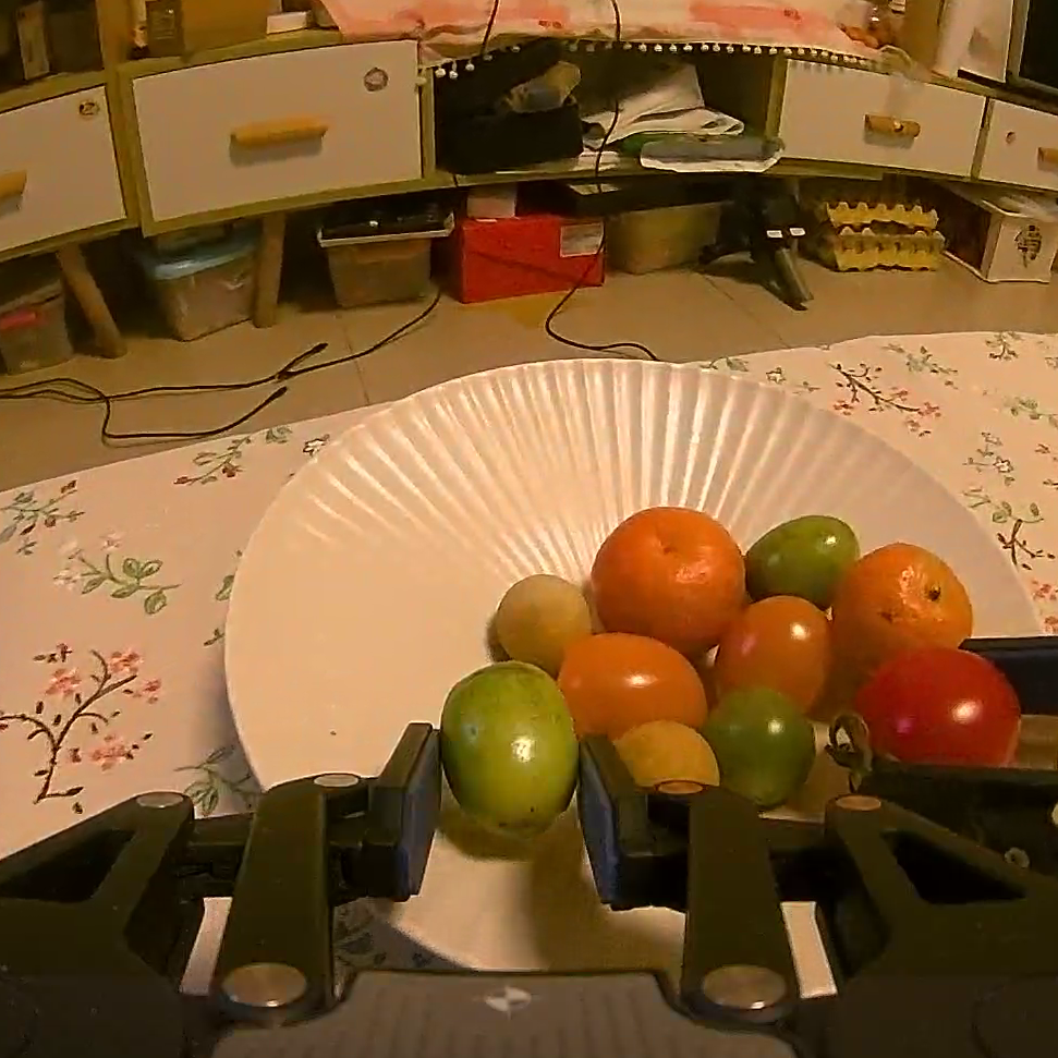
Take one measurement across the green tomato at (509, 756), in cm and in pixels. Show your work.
Actual size ≈ 3.2 cm
Opposite edges: (506, 662), (513, 834)
Size in the image = √((513 − 506)² + (834 − 662)²) = 172 px
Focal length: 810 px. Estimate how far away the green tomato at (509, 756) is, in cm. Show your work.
Distance from the camera = focal length × actual size ÷ size in the image = 810 × 3.2 ÷ 172 = 15.1 cm
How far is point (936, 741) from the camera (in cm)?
14.2
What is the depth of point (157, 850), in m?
0.080
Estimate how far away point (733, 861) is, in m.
0.081
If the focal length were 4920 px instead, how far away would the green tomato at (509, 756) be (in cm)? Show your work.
Distance from the camera = focal length × actual size ÷ size in the image = 4920 × 3.2 ÷ 172 = 91.5 cm
